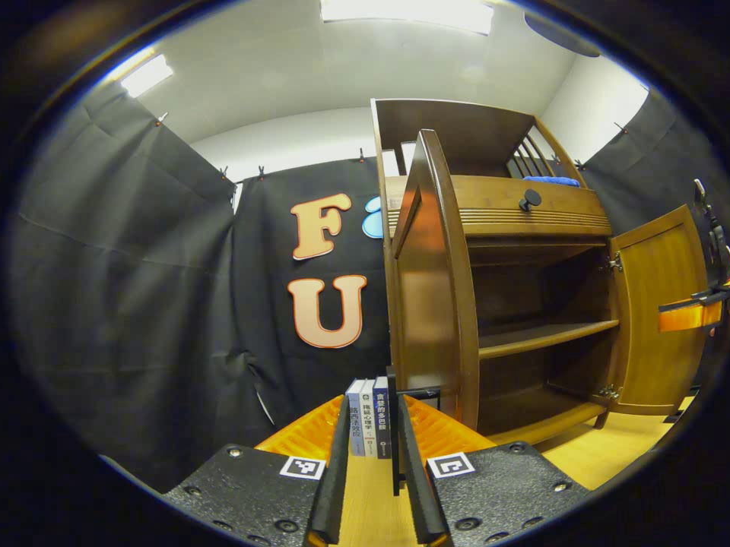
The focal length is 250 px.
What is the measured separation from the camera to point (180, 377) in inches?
21.95

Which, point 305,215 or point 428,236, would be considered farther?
point 305,215

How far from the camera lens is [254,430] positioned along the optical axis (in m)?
0.751

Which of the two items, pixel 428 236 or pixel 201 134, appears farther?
pixel 201 134

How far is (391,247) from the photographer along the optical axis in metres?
0.410

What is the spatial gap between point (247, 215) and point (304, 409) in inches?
41.57

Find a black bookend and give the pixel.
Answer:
(395, 425)

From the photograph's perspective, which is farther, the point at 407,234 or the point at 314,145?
the point at 314,145

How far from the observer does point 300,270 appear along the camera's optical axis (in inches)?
38.99

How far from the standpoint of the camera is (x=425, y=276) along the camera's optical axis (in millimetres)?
244

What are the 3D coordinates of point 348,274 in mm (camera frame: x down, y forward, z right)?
(5, 968, -65)

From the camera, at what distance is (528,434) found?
0.359m

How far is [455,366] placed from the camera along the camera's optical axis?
16.2 cm

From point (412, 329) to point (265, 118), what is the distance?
319.9 cm

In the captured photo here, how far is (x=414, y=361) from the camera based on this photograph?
0.963ft

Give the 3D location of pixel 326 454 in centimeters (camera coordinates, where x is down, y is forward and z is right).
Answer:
(9.0, 7.7, -1.7)

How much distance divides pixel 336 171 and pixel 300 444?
1.186m

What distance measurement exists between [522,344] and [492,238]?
226mm
